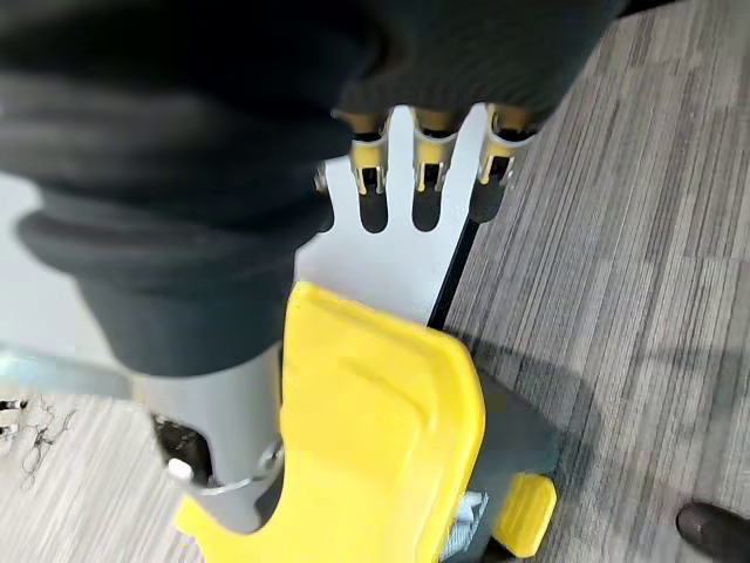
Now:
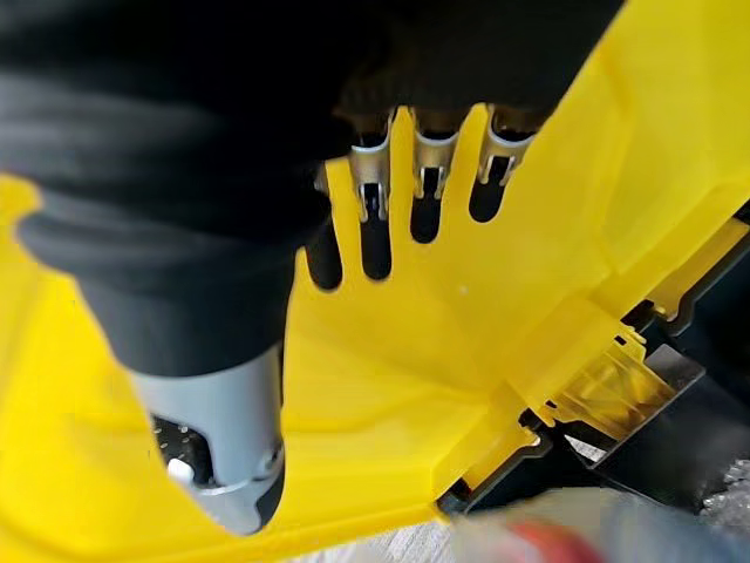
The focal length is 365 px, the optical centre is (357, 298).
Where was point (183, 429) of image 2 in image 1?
on the gripper
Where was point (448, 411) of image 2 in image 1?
hidden
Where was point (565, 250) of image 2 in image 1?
hidden
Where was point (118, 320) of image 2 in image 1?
on the gripper
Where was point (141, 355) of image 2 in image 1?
on the gripper
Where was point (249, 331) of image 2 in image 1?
on the gripper
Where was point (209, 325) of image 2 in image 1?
on the gripper
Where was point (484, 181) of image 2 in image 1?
on the gripper
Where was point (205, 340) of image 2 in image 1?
on the gripper
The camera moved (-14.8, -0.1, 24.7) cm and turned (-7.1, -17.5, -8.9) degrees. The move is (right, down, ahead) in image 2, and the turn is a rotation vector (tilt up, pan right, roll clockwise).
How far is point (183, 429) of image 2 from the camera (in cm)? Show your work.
Same point in image 1: it moves with the camera, so can't triangulate
Depth ≈ 7.7 cm
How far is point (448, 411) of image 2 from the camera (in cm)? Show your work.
Same point in image 1: hidden, so can't triangulate
Depth ≈ 28.1 cm
